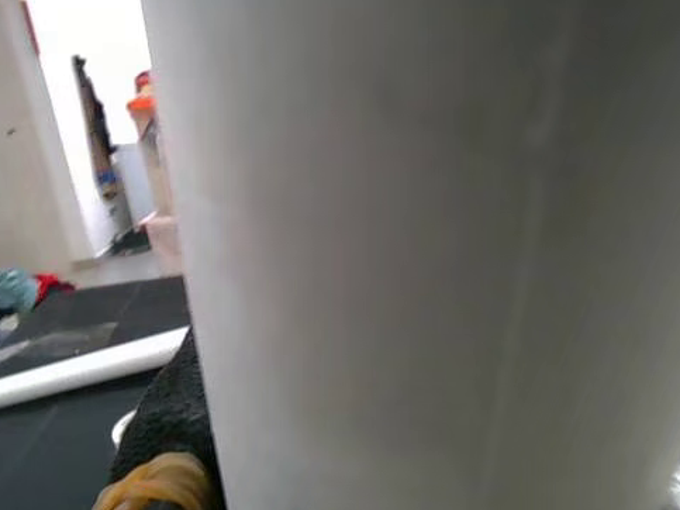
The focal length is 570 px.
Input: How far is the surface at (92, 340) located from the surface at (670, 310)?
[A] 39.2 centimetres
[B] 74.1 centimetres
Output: B
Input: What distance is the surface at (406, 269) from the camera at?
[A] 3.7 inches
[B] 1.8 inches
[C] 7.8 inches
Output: B
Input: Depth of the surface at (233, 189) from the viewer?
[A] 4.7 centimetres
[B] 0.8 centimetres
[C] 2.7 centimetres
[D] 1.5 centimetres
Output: A
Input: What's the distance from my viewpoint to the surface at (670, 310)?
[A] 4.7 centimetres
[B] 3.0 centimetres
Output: A
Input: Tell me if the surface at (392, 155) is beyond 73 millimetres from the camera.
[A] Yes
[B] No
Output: B
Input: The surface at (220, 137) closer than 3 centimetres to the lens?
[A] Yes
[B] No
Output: B
